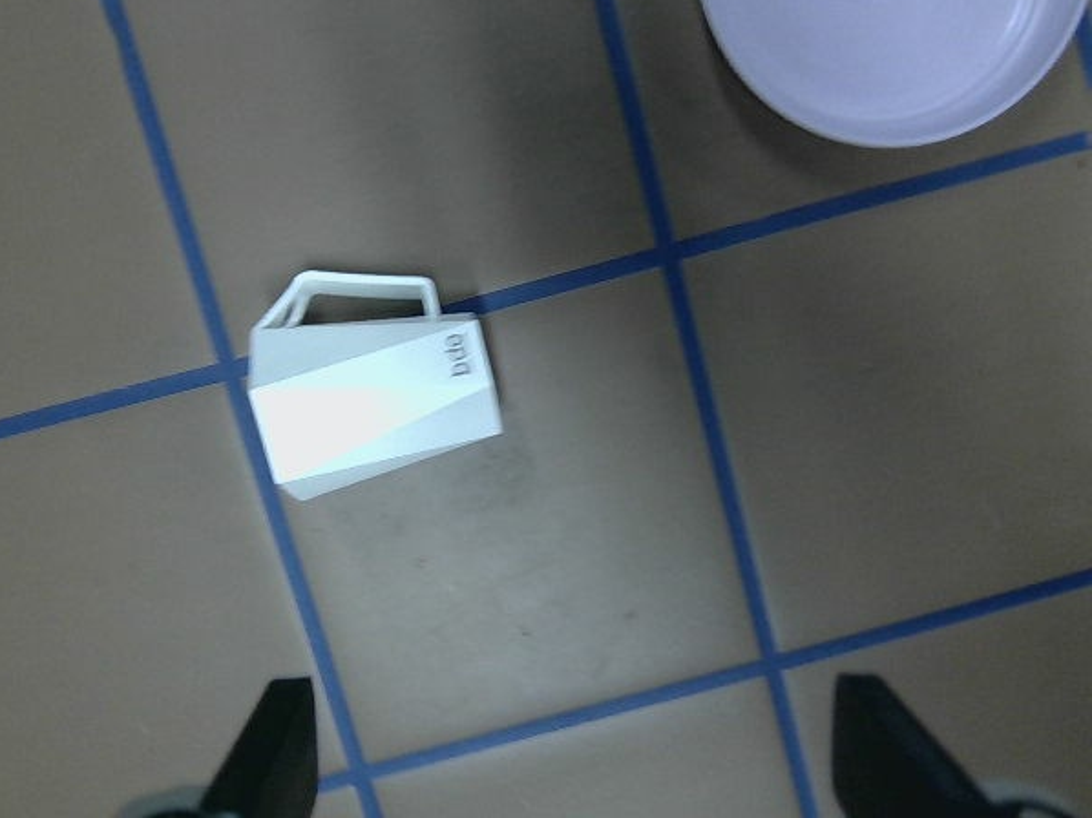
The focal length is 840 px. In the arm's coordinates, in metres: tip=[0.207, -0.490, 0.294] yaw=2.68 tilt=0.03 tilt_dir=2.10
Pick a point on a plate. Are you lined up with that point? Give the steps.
Plate: pixel (879, 42)
Going straight down, the gripper lands at: (521, 422)
Error right in the image ≈ 0.184 m
Error up in the image ≈ 0.193 m
Image right, in the arm's axes = (cos(yaw), sin(yaw)) = (cos(2.68), sin(2.68)) = (-0.895, 0.445)
Image up, in the arm's axes = (-sin(yaw), cos(yaw)) = (-0.445, -0.895)
Move = error right × image right + error up × image up = 0.184 × (-0.895, 0.445) + 0.193 × (-0.445, -0.895) = (-0.251, -0.091) m
Goal = tip + move = (0.207, -0.490) + (-0.251, -0.091) = (-0.044, -0.581) m
Distance to move = √((-0.251)² + (-0.091)²) = 0.267 m
Lined up (within 0.02 m)? 0.267 ≥ 0.02, so no
